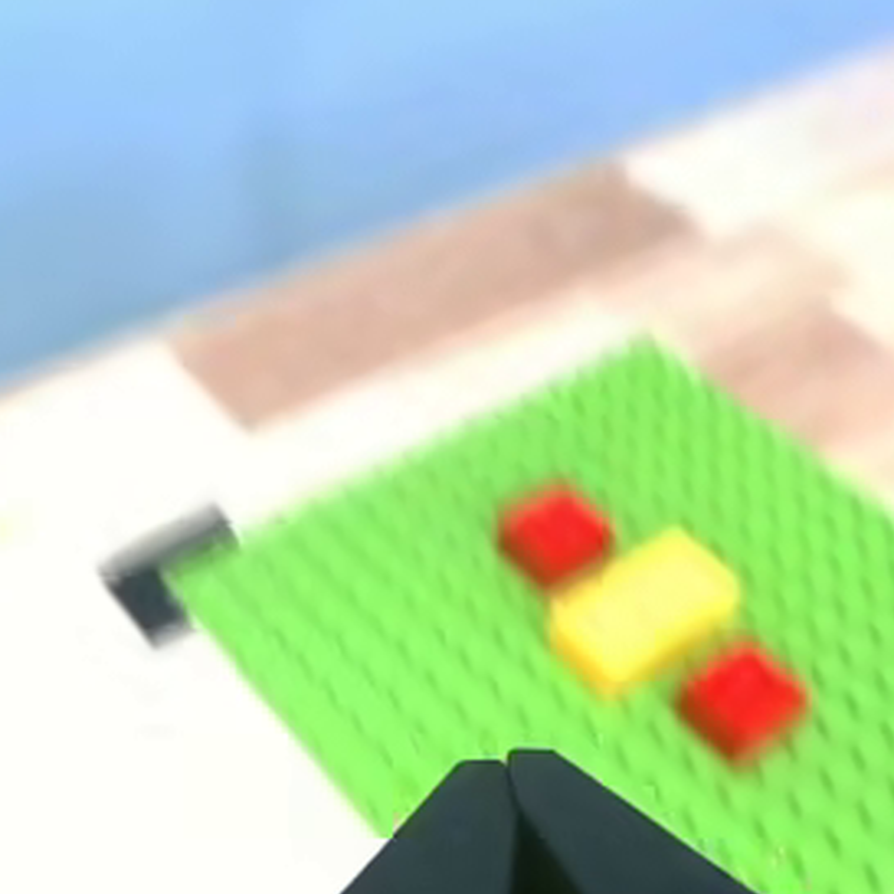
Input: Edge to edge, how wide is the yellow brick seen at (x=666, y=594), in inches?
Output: Approx. 1.7 in
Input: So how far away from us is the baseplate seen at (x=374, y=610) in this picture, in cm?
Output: Approx. 47.9 cm
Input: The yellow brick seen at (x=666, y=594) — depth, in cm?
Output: Approx. 46.1 cm
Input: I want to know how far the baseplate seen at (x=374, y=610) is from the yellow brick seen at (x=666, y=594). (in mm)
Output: Approx. 106 mm
